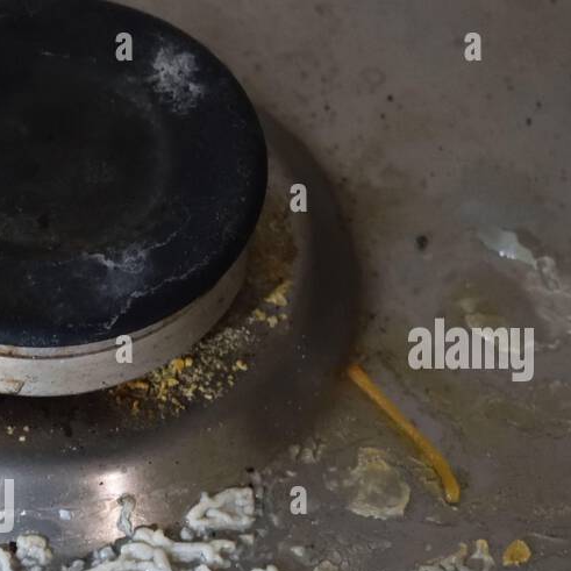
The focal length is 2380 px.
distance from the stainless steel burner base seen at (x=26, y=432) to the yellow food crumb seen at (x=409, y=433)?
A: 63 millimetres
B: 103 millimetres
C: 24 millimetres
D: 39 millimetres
A
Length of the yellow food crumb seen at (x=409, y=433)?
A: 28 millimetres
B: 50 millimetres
A
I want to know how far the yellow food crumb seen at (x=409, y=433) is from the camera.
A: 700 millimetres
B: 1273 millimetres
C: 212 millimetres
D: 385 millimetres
D
